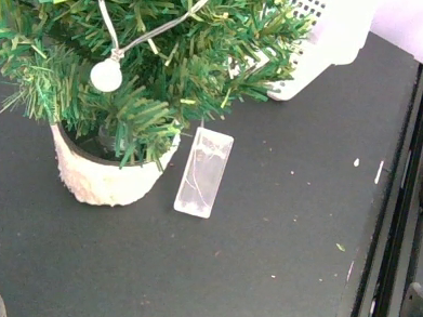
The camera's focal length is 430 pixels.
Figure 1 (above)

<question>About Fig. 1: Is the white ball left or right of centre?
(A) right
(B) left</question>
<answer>B</answer>
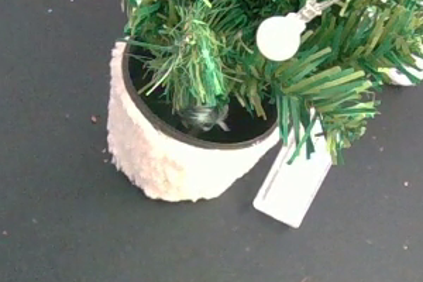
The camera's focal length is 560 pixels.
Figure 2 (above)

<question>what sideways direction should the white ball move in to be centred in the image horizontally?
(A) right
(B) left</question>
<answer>B</answer>
